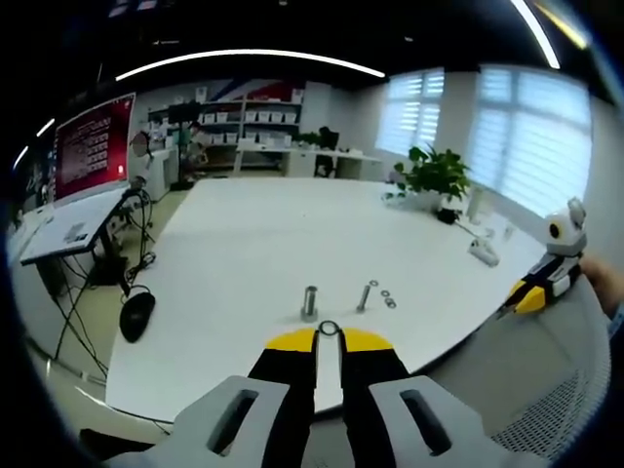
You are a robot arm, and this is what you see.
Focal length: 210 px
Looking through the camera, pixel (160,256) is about 41 centimeters away.
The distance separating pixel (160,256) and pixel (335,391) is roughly 50 centimeters.
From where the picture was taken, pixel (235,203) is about 78 centimeters away.
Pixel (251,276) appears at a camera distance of 42 centimeters.
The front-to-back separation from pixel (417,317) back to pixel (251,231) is 22 centimeters.
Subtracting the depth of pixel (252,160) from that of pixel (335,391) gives -430 centimeters.
